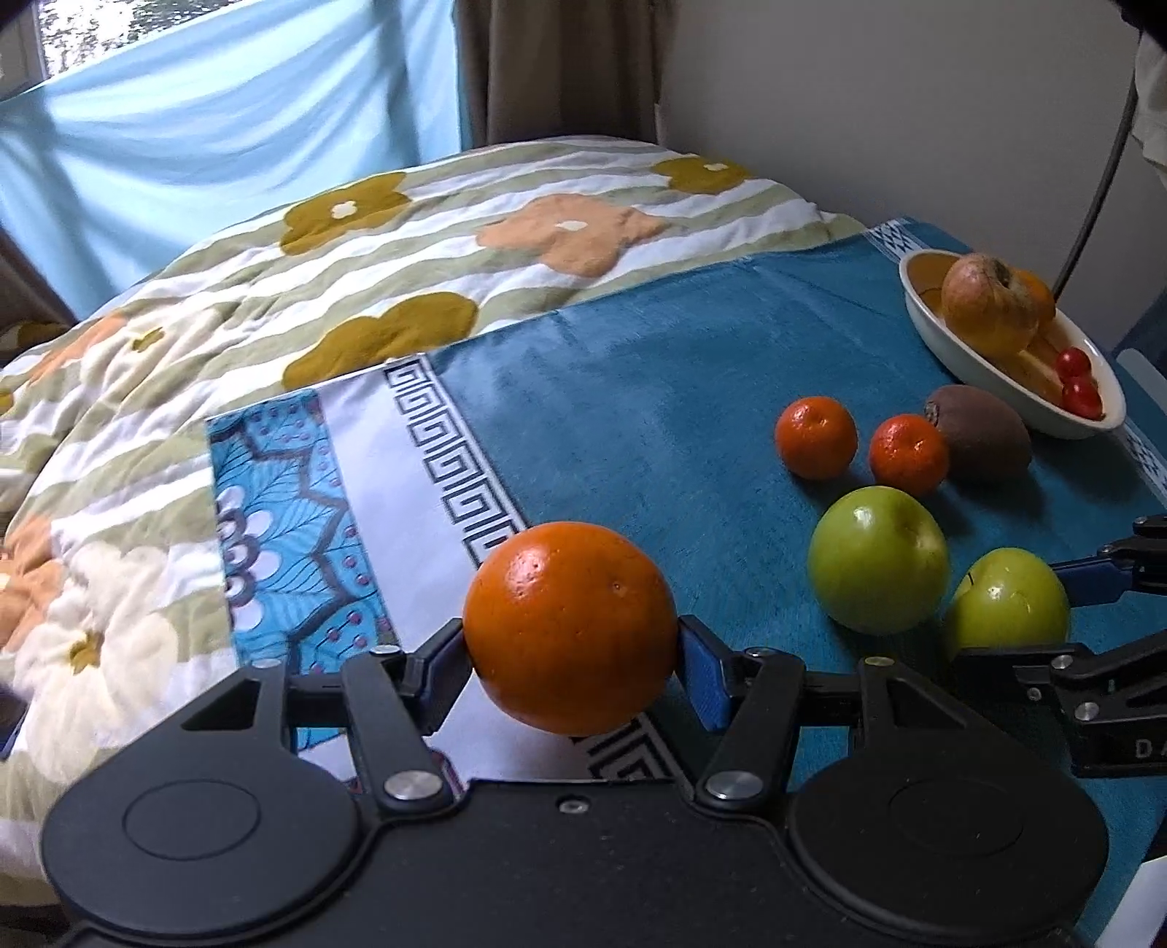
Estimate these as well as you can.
Question: How must the large orange @ (x=569, y=617) translate in the camera frame (left/right, up/down, forward/back) to arrive where the small green apple @ (x=877, y=561) is? [cm] No need to be exact. Count right and down and forward as positive. Format: JSON
Answer: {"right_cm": 10, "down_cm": -1, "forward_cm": 3}

Question: In this gripper camera view, is the large orange @ (x=569, y=617) narrow enough to fit between fingers that open to 3 cm? Format: JSON
Answer: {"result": false}

Question: What should the robot do to move the blue cloth @ (x=245, y=110) to where the small green apple @ (x=877, y=561) is? Give the distances along the camera's left/right, up/down and forward/back. [cm] No need to be exact. Use signs: + is right and down and forward. Format: JSON
Answer: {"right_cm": 91, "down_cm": 99, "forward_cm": -73}

Question: vertically in the picture, does the large orange @ (x=569, y=617) go down or up to reach the kiwi? Format: JSON
Answer: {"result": "up"}

